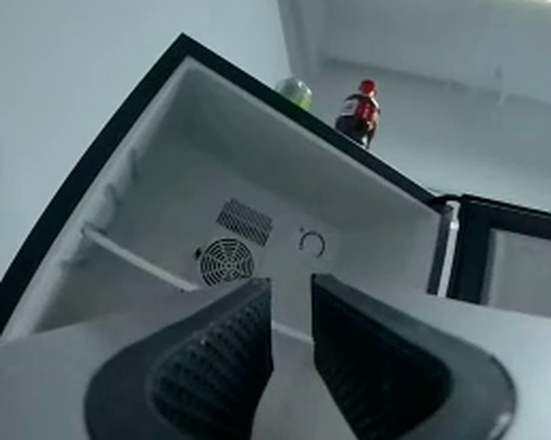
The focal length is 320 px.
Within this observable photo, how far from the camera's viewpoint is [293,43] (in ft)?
7.32

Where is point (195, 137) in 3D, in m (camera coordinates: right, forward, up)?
(-0.117, 0.449, 0.115)

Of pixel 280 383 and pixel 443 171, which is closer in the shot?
pixel 280 383

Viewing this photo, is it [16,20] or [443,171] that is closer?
[16,20]

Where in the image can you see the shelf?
(139, 261)

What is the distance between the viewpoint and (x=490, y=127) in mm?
2385

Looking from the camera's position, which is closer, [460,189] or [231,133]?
[231,133]

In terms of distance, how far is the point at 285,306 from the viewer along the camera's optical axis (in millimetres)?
527

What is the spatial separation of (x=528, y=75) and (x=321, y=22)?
6.085 ft

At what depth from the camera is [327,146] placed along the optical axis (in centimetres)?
34.7

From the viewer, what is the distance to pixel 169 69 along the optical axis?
285mm

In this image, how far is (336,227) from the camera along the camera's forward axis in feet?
1.85

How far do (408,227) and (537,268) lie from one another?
6.54 inches

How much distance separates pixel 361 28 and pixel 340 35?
0.22 meters

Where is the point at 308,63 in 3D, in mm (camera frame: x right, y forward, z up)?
(296, 2574, 1362)

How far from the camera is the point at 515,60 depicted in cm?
198.0

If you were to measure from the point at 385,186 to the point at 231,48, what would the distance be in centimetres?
121.0

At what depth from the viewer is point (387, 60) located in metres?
2.52
